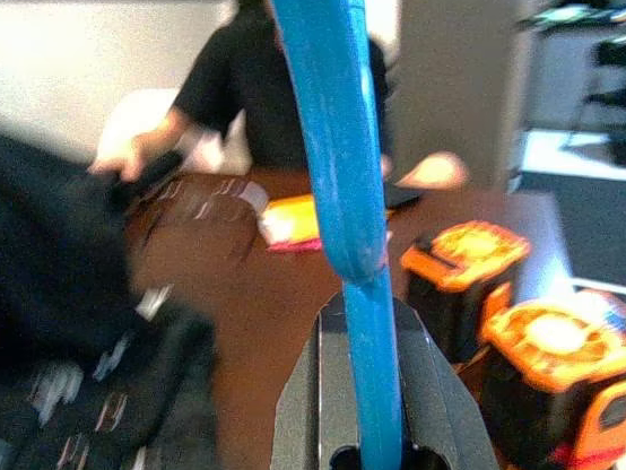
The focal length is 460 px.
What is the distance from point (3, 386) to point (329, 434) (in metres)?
0.278

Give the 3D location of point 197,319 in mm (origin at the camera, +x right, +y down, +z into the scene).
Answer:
(-86, 62, 341)

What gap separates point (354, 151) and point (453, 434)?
0.148 feet

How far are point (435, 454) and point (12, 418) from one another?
0.879ft

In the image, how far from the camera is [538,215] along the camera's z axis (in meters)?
0.567

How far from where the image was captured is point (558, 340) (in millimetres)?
234

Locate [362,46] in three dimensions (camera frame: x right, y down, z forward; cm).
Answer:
(0.5, -2.1, 5.1)

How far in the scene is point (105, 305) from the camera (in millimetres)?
307

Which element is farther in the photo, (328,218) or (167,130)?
(167,130)

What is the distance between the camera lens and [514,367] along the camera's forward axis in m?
0.232

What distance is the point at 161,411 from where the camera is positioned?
0.279 meters

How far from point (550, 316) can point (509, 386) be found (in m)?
0.046

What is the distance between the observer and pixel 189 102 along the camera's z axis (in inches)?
37.01

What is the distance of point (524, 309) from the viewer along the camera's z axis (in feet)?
0.854

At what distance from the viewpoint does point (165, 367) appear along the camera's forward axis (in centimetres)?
29.7

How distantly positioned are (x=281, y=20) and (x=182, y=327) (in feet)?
0.997

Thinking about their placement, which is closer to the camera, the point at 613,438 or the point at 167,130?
the point at 613,438

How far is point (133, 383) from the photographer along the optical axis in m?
0.281

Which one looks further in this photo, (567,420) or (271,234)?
(271,234)

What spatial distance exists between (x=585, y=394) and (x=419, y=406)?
194 millimetres

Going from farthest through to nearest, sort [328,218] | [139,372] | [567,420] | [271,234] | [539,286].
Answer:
[271,234] > [539,286] > [139,372] > [567,420] > [328,218]

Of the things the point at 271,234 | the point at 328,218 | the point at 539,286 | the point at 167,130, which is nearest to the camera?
the point at 328,218

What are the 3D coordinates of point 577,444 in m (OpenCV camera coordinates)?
(0.136, 0.107, 0.232)
